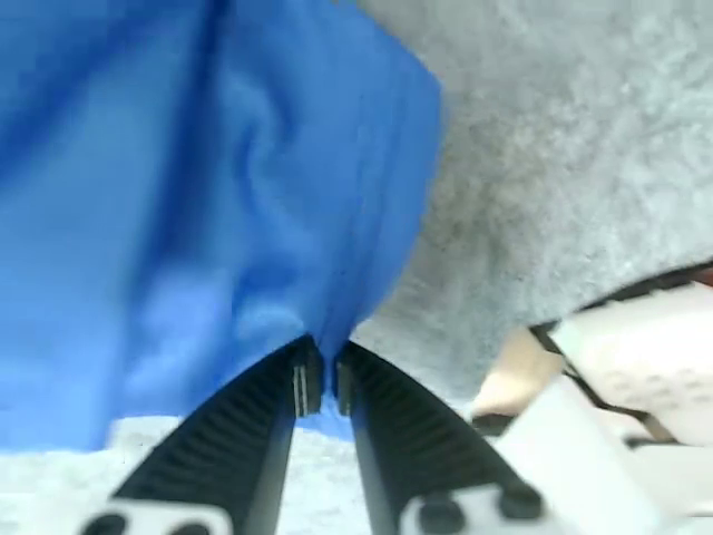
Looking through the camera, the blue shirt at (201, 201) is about 11.8 cm away.
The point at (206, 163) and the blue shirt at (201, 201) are 0.9 cm apart.
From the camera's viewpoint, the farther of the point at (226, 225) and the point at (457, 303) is the point at (457, 303).
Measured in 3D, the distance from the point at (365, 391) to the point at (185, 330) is 4.9 cm.
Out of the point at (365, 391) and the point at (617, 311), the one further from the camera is the point at (617, 311).
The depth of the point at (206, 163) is 11.4 cm.
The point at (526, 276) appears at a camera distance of 14.3 cm.
